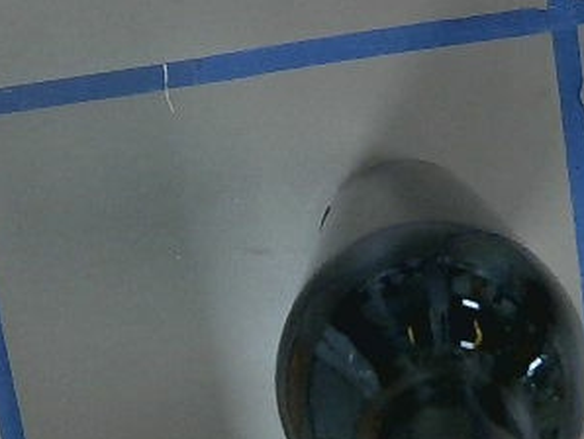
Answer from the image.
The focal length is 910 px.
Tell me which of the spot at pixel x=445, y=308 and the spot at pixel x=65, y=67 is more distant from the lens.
spot at pixel x=65, y=67

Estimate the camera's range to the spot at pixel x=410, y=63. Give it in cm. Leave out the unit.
34.2

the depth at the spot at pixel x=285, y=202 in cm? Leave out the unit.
35.7

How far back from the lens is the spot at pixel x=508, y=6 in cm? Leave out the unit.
33.4

